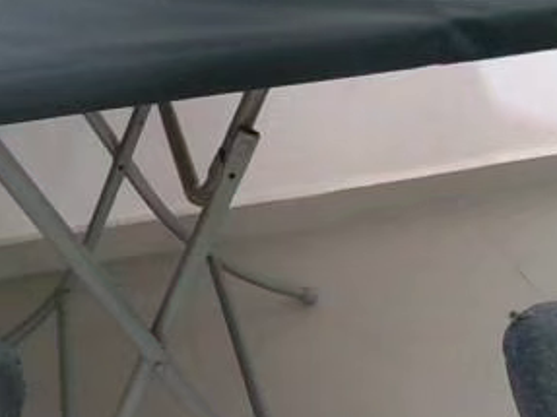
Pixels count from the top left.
**Question:** Out of point (373, 14) and point (148, 359), which one is the farther away?
**Answer:** Point (148, 359).

**Question:** Depth estimate for point (88, 101), please. A rough figure will do.
**Answer:** Around 14 inches.

**Question:** How long would a straight line from the crossed metal legs at (171, 317) to point (144, 6) be? A rough figure will do. If something is missing from the image, reply "None".
**Answer:** Around 16 inches.

